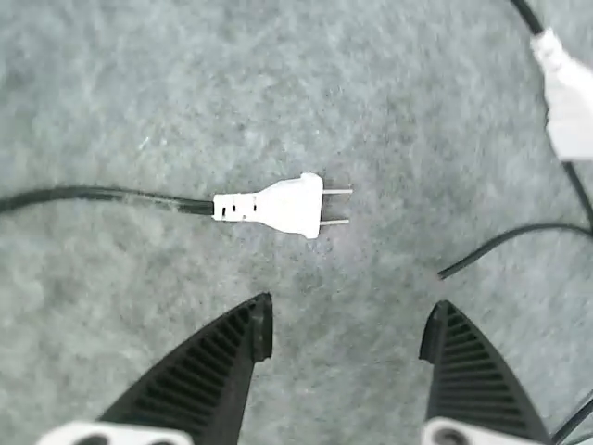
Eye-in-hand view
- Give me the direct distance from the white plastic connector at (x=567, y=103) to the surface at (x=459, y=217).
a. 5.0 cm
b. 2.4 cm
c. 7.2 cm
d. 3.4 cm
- c
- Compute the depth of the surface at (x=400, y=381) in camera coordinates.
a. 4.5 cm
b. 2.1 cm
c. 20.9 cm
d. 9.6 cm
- c
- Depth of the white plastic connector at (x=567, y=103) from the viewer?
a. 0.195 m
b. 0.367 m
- a
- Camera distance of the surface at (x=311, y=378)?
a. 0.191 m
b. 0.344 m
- a
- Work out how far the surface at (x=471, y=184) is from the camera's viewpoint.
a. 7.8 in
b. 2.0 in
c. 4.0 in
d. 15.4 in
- a
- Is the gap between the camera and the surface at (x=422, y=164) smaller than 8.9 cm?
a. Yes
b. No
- b
